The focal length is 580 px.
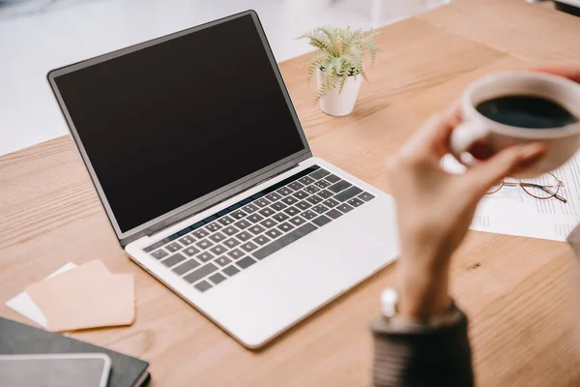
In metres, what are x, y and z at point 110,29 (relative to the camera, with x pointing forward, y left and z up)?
(3.32, 1.03, 0.94)

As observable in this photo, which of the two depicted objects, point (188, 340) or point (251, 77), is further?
point (251, 77)

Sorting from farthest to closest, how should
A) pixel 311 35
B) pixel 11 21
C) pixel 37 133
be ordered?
pixel 11 21
pixel 37 133
pixel 311 35

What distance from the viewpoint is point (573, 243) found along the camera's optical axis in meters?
0.85

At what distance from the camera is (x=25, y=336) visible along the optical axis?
2.22 feet

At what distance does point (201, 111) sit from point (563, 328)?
0.60 meters

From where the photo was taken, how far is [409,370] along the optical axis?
1.91ft

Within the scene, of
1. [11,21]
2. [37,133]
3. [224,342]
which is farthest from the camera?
[11,21]

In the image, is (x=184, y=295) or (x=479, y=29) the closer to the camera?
(x=184, y=295)

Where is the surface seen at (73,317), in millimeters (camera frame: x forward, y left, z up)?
(722, 269, -155)

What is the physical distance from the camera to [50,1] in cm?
375

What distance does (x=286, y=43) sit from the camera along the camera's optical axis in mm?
3141

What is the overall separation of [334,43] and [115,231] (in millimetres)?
594

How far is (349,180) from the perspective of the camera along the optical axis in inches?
37.6

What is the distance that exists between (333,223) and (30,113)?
2.06 meters

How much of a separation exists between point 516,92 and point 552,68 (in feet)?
0.40

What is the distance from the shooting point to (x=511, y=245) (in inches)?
34.0

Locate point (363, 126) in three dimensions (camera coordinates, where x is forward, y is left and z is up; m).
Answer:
(1.16, -0.15, 0.13)

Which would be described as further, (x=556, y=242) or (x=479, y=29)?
(x=479, y=29)

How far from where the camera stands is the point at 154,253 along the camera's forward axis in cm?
80

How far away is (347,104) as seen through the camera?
117 centimetres

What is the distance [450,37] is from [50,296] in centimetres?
119

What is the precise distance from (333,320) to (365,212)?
0.69 ft
